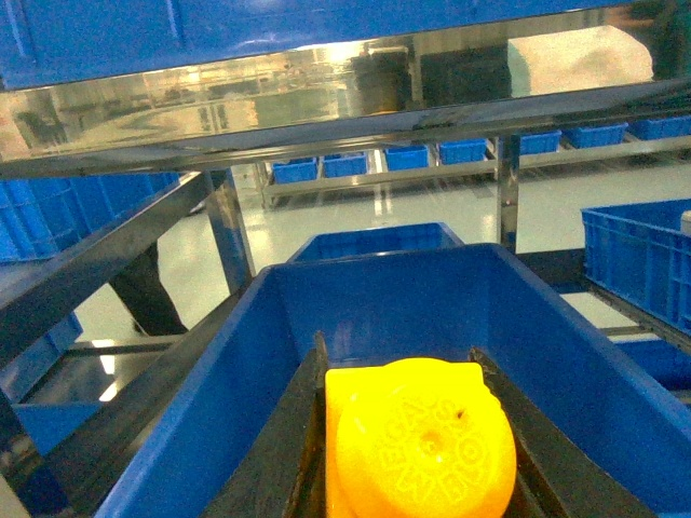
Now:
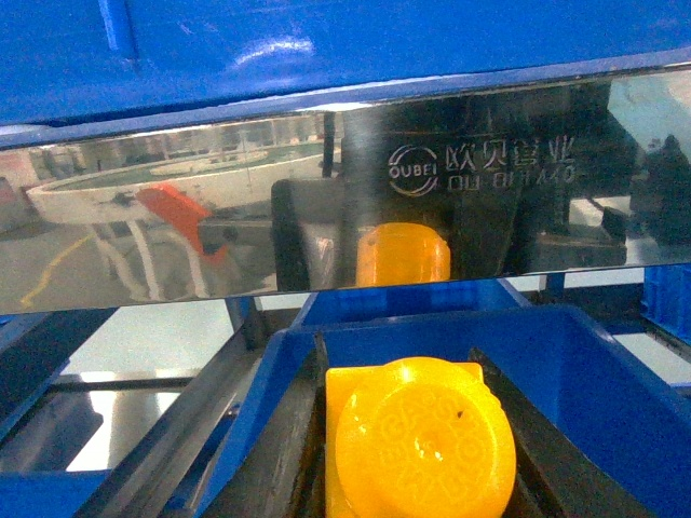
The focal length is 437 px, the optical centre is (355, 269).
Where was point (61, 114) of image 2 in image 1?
[139, 67]
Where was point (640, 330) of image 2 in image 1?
[583, 289]
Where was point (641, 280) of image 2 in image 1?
[583, 245]
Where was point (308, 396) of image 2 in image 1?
on the gripper
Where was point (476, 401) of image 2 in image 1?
on the gripper
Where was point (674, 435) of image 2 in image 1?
[541, 312]
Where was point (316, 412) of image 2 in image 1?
on the gripper
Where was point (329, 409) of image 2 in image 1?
moved
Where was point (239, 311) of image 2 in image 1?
[234, 277]
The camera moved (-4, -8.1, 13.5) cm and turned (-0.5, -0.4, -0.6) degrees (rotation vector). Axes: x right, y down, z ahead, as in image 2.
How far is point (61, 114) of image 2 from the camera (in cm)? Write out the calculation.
Match in image 1: (139, 67)
Lens distortion: small
With the camera's turn undone = (139, 67) rotated by (0.5, 0.4, 0.6) degrees = (144, 61)
Shift in x = 144 - 61 = 83 px
Pixels from centre = 144 - 355 = -211 px
Depth = (focal length * move right - pixels from centre * move ahead) / shift = (437 * (-4) - (-211) * 13.5) / 83 = (-1748 - (-2848.5)) / 83 = 1100.5 / 83 = 13.3 cm
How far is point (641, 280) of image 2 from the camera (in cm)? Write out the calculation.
Match in image 1: (583, 245)
Lens distortion: small
With the camera's turn undone = (583, 245) rotated by (0.5, 0.4, 0.6) degrees = (587, 243)
Shift in x = 587 - 641 = -54 px
Pixels from centre = 587 - 355 = 232 px
Depth = (focal length * move right - pixels from centre * move ahead) / shift = (437 * (-4) - 232 * 13.5) / (-54) = (-1748 - 3132) / (-54) = -4880 / (-54) = 90.4 cm
